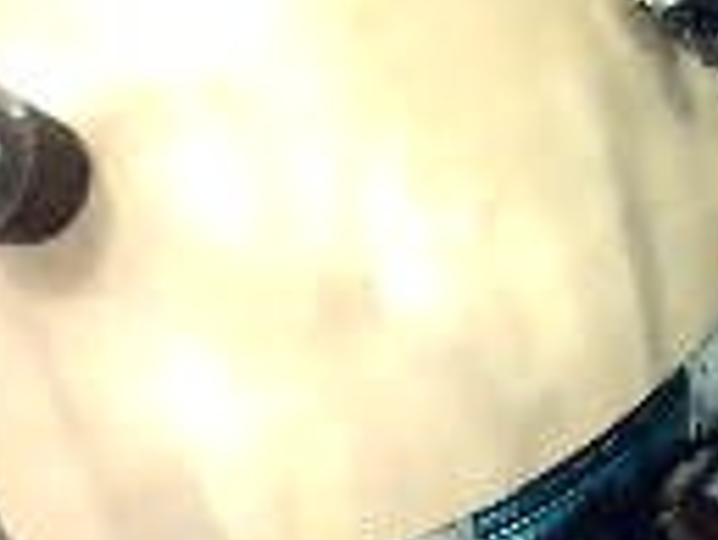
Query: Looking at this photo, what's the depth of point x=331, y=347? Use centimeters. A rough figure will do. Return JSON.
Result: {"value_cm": 34}
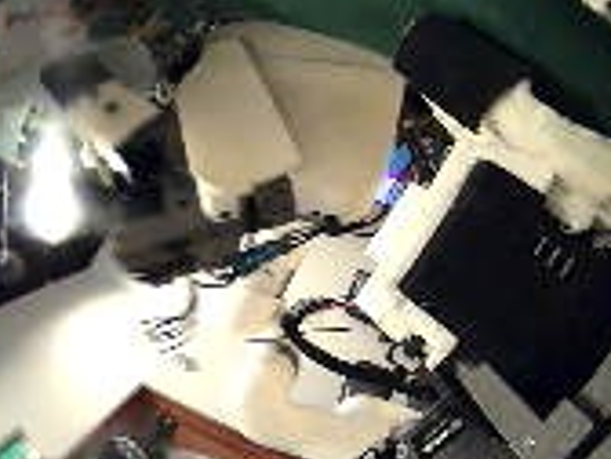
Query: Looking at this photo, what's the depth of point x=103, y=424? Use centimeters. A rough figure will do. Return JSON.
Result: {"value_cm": 106}
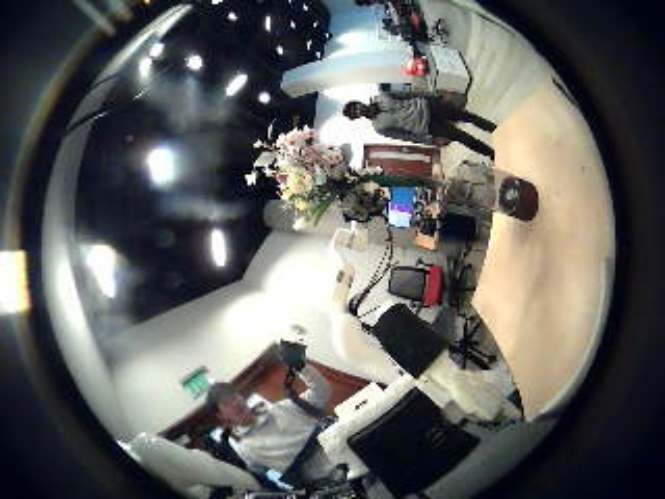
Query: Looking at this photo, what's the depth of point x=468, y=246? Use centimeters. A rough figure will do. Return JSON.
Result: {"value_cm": 160}
